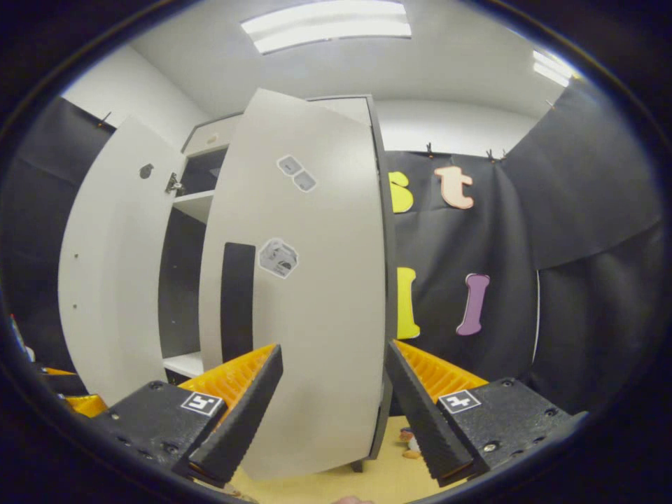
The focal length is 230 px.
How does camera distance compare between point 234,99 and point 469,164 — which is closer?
point 469,164

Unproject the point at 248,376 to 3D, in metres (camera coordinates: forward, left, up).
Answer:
(0.101, 0.049, -0.080)

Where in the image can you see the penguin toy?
(409, 439)

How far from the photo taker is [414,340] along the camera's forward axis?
78.2 centimetres

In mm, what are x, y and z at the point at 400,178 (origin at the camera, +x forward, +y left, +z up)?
(958, -300, 384)

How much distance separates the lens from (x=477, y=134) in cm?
105.9

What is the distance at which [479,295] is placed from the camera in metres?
0.775

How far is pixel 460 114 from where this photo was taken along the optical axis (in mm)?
1186

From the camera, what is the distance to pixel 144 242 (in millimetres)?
357

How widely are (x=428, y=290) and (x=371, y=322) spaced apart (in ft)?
1.921

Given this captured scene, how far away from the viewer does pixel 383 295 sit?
324 mm

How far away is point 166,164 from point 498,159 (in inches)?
56.79

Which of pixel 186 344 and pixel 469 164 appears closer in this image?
pixel 186 344

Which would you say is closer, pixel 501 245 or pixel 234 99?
pixel 501 245

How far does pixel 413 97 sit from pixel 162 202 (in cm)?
194.7

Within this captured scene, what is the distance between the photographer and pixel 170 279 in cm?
45.2

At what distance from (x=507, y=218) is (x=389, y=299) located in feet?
2.897

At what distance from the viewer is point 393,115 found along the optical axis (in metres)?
1.248
